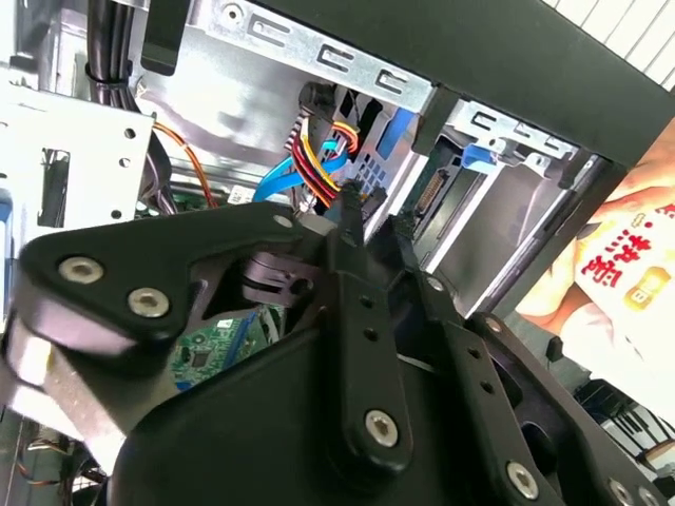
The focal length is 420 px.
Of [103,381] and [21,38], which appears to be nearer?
[103,381]

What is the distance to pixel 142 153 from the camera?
13.3 centimetres

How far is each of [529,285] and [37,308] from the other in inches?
9.50

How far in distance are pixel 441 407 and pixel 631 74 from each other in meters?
0.170

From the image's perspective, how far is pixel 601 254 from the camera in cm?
67.8

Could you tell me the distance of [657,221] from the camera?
624 mm

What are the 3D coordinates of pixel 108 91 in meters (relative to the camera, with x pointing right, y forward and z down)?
(-0.077, 0.140, -0.054)

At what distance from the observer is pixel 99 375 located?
0.065 metres

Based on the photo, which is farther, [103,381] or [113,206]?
[113,206]

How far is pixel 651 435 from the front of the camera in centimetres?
272.4

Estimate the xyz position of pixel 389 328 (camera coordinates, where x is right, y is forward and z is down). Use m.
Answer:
(0.011, 0.089, 0.016)

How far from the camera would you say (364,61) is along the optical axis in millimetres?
131

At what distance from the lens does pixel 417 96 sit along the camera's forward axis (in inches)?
5.76

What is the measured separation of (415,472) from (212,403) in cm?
3.5

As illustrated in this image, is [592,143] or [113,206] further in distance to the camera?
[592,143]

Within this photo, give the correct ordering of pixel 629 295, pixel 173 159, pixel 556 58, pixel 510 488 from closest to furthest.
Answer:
pixel 510 488, pixel 556 58, pixel 173 159, pixel 629 295

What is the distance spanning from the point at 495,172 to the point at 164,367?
0.181 m

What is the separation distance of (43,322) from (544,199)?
0.766 feet

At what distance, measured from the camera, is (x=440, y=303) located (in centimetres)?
12.2

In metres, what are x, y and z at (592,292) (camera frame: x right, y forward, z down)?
(0.430, 0.696, 0.070)

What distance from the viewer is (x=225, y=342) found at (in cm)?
42.0

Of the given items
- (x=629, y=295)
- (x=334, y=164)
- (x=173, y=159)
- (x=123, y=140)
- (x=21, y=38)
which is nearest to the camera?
(x=21, y=38)

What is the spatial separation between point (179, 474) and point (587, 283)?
0.786 metres
